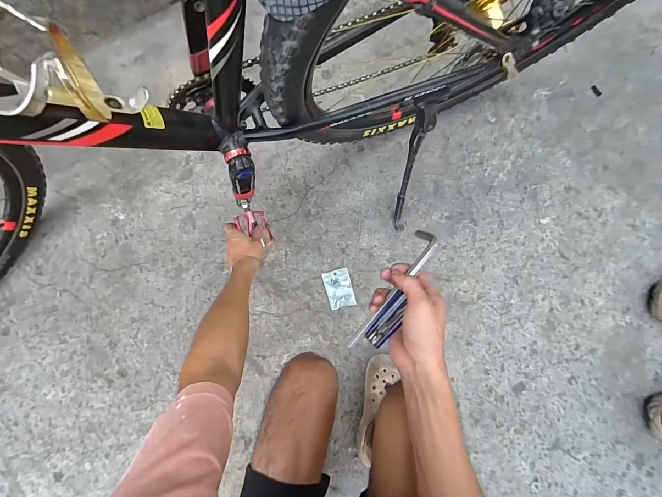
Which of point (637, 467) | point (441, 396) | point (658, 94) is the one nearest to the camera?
point (441, 396)

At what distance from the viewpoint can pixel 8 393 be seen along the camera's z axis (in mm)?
776

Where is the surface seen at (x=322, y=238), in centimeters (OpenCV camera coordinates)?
(-2.2, -2.6, 81.5)

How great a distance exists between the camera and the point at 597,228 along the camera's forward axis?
82.0 centimetres

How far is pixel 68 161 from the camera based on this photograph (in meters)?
0.82

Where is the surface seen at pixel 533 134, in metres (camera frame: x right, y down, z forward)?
(0.548, -0.307, 0.835)

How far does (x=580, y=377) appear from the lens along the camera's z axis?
78.0 cm

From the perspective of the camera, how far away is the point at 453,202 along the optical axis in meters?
0.83

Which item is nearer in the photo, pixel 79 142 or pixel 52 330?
pixel 79 142

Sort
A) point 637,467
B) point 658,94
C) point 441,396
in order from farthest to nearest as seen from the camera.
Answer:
point 658,94 → point 637,467 → point 441,396

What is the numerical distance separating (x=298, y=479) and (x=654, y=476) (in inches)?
35.76

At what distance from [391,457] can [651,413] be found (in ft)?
2.58

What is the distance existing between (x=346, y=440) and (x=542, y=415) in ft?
1.62

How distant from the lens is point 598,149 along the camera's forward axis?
84.1cm

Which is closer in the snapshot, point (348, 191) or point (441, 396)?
point (441, 396)

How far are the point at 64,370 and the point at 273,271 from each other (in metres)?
0.58

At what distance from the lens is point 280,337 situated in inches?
31.27

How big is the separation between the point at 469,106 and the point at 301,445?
885 mm

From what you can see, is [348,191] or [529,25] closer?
[529,25]

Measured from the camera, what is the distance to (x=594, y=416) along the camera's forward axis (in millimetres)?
771

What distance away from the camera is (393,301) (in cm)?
39.2

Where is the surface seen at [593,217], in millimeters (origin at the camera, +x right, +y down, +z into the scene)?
(695, -81, 818)

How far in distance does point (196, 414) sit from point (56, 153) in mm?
884
